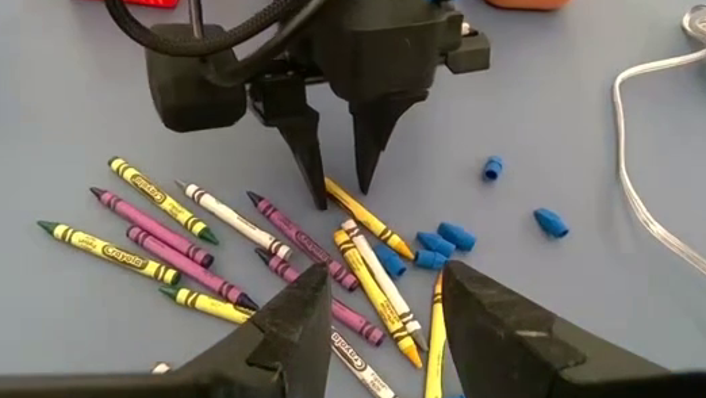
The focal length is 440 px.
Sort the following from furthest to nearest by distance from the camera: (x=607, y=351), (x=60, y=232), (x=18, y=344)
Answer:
(x=60, y=232) > (x=18, y=344) > (x=607, y=351)

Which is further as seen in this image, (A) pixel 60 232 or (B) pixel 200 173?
(B) pixel 200 173

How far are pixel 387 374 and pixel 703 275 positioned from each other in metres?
0.23

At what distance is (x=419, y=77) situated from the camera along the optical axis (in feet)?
0.63

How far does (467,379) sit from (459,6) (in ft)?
1.28

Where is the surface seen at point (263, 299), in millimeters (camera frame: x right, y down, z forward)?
(-52, 58, 250)

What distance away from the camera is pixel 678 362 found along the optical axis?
10.22 inches

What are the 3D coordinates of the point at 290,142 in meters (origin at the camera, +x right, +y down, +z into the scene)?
(-0.036, -0.032, 0.249)

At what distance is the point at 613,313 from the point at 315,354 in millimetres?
259

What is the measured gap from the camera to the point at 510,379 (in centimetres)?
7.1

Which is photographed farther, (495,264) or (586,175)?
(586,175)

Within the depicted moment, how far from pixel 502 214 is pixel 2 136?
1.111ft

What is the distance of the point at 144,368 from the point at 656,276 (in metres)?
0.32

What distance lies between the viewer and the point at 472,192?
0.30 meters

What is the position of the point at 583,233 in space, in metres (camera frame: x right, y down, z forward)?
(0.156, 0.023, 0.298)

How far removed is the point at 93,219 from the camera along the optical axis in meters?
0.26

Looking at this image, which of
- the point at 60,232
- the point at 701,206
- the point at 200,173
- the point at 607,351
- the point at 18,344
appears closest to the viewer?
the point at 607,351

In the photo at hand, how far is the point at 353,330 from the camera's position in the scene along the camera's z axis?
24.7cm

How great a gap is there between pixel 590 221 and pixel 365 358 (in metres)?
0.18

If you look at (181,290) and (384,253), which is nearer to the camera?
(181,290)

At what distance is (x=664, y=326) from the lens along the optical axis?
270 millimetres

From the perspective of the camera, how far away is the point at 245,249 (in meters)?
0.26

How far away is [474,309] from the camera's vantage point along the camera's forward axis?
8.4cm
